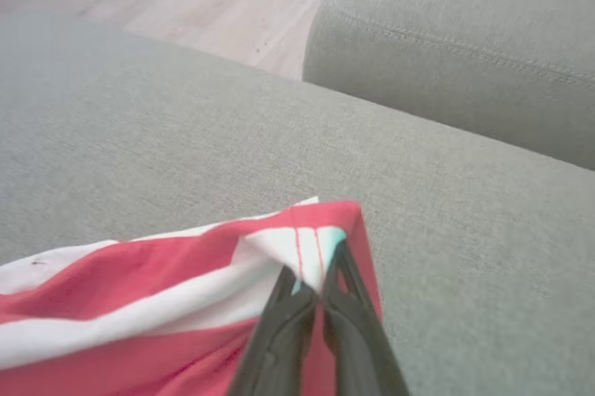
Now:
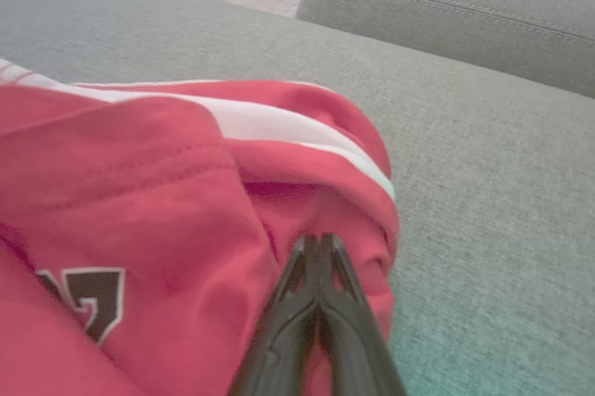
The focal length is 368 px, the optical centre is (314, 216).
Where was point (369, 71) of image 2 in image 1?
[359, 174]
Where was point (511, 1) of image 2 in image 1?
[515, 41]
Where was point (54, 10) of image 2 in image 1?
[84, 100]
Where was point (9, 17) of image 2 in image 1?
[47, 108]
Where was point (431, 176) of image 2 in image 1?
[401, 304]
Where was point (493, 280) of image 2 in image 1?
out of view
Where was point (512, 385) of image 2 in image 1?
out of view
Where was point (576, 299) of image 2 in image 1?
out of view
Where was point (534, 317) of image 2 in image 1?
out of view
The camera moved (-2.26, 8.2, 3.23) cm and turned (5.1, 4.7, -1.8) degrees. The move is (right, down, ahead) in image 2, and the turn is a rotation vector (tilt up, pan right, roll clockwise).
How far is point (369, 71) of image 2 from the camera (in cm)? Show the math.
In image 1: (359, 174)
Lens distortion: small
Without the rotation = (359, 174) rotated by (-5.1, -4.7, 1.8) degrees = (329, 208)
Parallax in y = 208 - 71 = 137 px
Pixels from centre = 208 - 216 = -8 px
Depth = (focal length * move down - pixels from centre * move ahead) / parallax = (368 * 8.2 - (-8) * 3.23) / 137 = (3017.6 - (-25.84)) / 137 = 3043.44 / 137 = 22.2 cm
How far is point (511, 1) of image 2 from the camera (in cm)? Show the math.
In image 1: (515, 41)
Lens distortion: small
Without the rotation = (515, 41) rotated by (-5.1, -4.7, 1.8) degrees = (476, 91)
Parallax in y = 91 - 1 = 90 px
Pixels from centre = 91 - 216 = -125 px
Depth = (focal length * move down - pixels from centre * move ahead) / parallax = (368 * 8.2 - (-125) * 3.23) / 90 = (3017.6 - (-403.75)) / 90 = 3421.35 / 90 = 38.0 cm
